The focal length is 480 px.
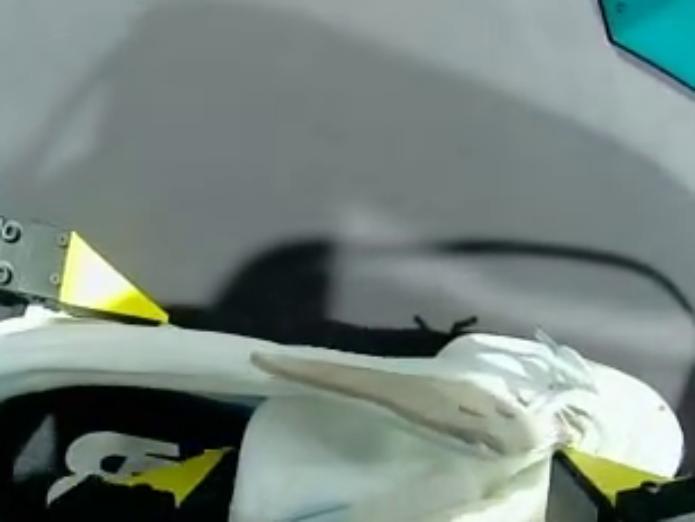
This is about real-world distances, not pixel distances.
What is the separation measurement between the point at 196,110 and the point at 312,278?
0.083 meters

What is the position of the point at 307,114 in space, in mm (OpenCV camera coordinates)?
(-17, -62, 197)

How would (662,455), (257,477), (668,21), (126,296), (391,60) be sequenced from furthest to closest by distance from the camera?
(668,21)
(391,60)
(662,455)
(126,296)
(257,477)

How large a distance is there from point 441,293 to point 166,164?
12.5cm

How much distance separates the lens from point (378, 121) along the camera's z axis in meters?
0.206

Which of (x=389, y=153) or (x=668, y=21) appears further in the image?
(x=668, y=21)

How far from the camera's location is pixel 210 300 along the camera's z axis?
0.174 metres

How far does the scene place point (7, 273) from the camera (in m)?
0.111

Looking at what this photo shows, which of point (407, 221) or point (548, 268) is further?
point (548, 268)

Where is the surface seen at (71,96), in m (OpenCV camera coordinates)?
(-0.113, -0.067, 0.165)

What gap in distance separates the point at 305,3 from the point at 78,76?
0.107 m

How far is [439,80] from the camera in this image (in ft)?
0.724

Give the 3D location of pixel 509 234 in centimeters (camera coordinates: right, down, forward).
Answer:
(7.7, -1.3, 22.0)

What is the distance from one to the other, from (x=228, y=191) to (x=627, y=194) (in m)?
0.227

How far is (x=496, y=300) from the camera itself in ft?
0.697

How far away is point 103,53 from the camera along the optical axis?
171 mm

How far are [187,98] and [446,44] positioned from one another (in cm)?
13.1

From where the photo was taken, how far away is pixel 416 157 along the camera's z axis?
8.25 inches

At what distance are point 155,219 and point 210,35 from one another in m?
0.084

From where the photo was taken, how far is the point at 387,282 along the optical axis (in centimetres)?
19.7

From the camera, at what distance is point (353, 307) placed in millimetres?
191

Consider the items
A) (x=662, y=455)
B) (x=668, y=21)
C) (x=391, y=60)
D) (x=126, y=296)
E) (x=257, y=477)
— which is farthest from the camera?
(x=668, y=21)

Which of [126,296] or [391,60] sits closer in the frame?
[126,296]
